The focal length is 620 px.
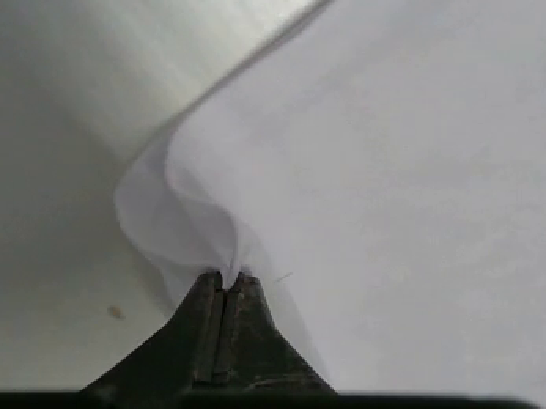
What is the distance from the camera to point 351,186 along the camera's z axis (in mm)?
199

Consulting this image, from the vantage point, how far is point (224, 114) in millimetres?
180

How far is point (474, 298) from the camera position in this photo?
9.05 inches

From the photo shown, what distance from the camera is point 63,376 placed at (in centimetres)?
20.6

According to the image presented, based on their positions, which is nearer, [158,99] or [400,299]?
[158,99]

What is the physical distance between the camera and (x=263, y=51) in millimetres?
175

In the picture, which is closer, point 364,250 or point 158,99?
point 158,99

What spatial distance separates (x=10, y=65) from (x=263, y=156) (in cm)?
7.5

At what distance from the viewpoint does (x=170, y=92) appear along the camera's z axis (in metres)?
0.175

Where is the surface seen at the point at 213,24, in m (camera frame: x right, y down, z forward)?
(-0.016, -0.049, 0.169)

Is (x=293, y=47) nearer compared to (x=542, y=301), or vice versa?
(x=293, y=47)

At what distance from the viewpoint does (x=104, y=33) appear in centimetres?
16.4

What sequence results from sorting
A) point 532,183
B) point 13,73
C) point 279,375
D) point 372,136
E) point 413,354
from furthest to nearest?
point 413,354
point 532,183
point 372,136
point 13,73
point 279,375

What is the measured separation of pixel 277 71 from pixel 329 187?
42 millimetres

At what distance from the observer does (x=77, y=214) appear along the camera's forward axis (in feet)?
0.602

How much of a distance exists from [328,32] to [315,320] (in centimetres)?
9.9

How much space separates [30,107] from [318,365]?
13.4cm

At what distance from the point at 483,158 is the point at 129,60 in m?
0.117

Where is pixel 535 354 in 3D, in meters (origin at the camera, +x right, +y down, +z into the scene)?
(0.105, 0.060, 0.249)

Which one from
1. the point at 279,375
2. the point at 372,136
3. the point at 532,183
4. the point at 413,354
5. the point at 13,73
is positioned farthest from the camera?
the point at 413,354

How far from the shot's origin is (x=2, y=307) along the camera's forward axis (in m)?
0.191

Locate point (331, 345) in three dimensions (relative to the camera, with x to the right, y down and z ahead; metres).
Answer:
(0.021, 0.051, 0.225)
